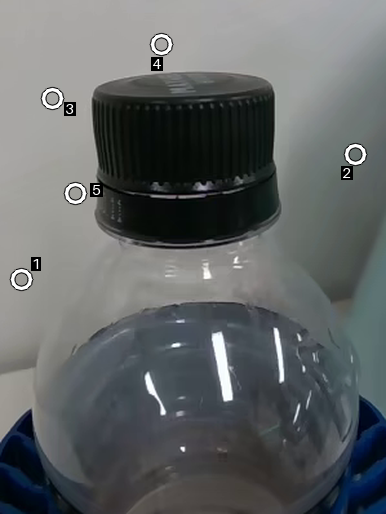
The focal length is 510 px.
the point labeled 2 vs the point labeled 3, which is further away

point labeled 2

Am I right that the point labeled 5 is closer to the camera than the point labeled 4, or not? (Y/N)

N

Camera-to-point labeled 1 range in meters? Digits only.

0.253

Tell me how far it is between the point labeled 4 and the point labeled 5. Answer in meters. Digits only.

0.076

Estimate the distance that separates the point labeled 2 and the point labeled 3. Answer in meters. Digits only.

0.160

